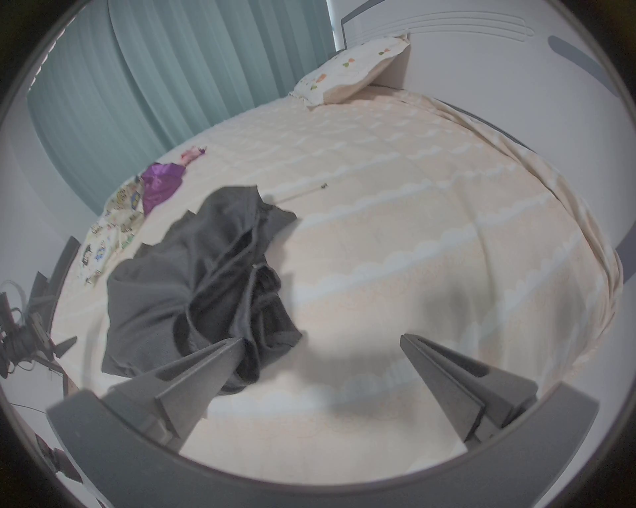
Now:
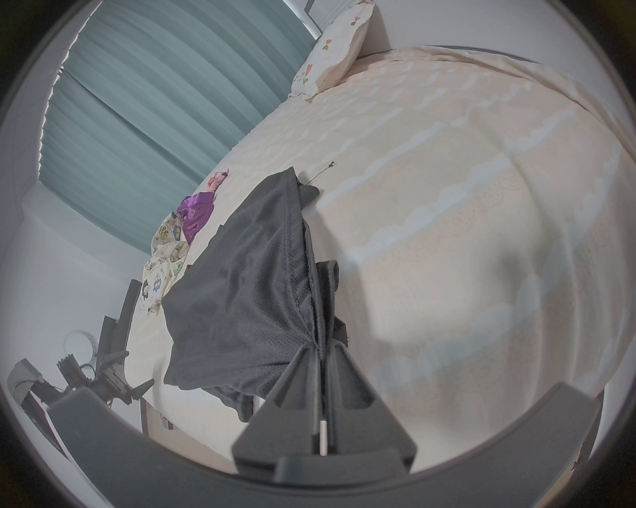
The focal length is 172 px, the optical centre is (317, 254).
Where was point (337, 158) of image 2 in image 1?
[329, 180]
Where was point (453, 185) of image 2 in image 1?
[427, 240]
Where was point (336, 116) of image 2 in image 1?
[335, 136]
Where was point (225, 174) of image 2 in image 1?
[202, 150]
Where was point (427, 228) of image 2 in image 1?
[401, 272]
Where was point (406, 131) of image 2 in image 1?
[398, 178]
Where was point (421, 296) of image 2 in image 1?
[389, 326]
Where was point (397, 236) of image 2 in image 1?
[376, 272]
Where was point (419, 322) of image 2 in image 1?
[385, 346]
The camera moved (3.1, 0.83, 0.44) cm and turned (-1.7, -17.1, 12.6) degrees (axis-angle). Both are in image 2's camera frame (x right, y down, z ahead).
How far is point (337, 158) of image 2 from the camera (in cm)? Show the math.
Match in image 1: (329, 180)
Lens distortion: too large to triangulate
Depth by eye ≈ 19.4 cm
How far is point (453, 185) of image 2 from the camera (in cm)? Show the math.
Match in image 1: (427, 240)
Lens distortion: too large to triangulate
Depth by eye ≈ 9.7 cm
